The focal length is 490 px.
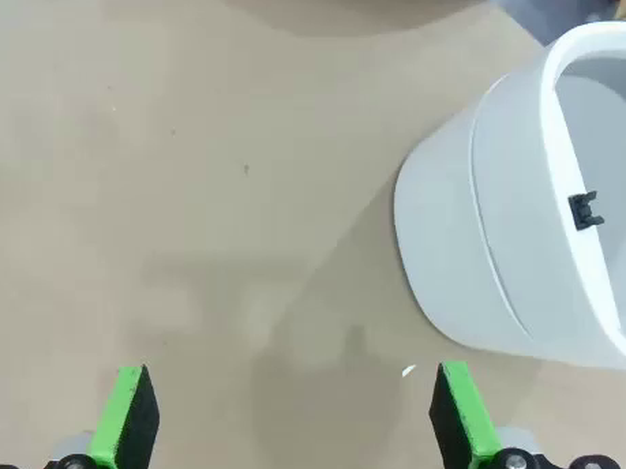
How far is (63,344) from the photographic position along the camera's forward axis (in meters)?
0.224

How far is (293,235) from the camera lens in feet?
0.832

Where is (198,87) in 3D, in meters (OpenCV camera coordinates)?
(-0.062, -0.079, 0.254)

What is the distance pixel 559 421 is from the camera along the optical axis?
0.269 m

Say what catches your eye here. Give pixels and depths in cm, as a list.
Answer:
- white bin [557,191]: 13.8 cm

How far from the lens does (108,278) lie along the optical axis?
233mm

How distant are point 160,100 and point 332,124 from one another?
0.307 ft

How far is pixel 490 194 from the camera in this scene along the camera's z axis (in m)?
0.171

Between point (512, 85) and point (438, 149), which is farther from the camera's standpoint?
point (438, 149)

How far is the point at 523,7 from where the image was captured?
1388 millimetres

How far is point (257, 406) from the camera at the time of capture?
0.781ft

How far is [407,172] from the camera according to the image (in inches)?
10.02

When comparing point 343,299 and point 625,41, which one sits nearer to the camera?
point 625,41

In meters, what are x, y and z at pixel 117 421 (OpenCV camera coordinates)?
(-0.047, 0.044, 0.106)

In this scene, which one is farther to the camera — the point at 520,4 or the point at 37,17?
the point at 520,4

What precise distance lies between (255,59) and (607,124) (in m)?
0.191

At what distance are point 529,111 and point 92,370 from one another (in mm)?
224

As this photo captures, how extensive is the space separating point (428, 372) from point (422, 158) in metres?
0.114
